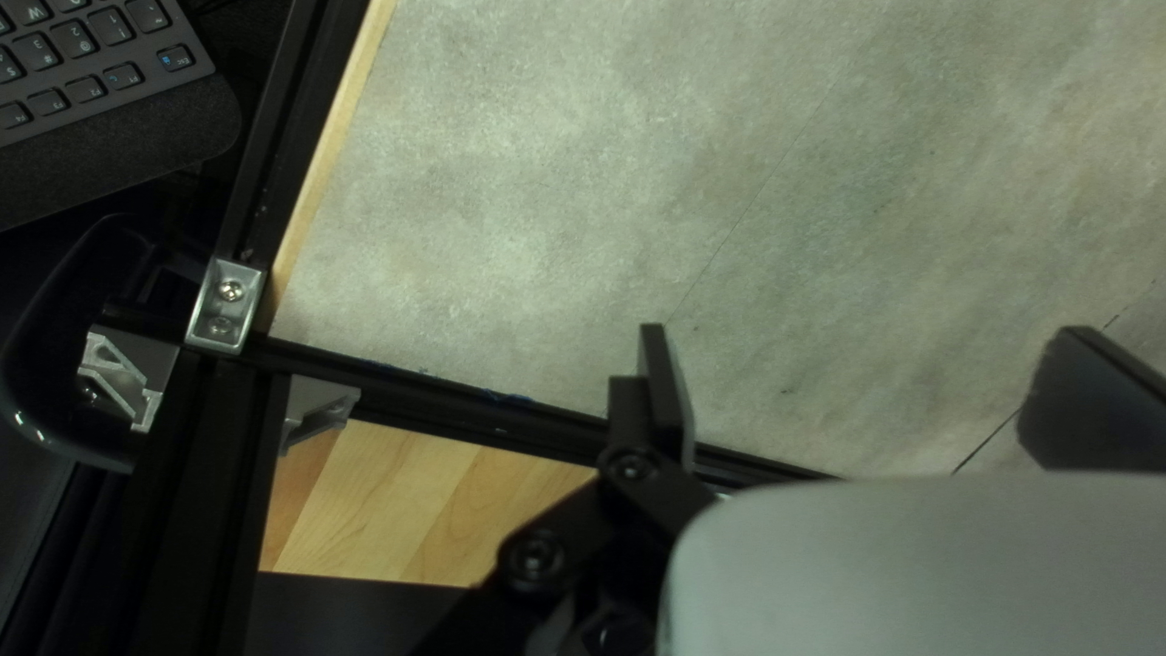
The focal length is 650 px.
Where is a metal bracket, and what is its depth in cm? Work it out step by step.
Position in the image: (232, 281)
Opposite edges: (212, 349), (239, 264)
Apparent span = √((239 - 212)² + (349 - 264)²) = 89 px
Real span ≈ 3.4 cm
Distance from the camera = focal length · real span / apparent span = 650 · 3.4 / 89 = 24.8 cm
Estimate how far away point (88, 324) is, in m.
0.281
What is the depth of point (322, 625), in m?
0.405
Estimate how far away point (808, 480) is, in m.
0.431
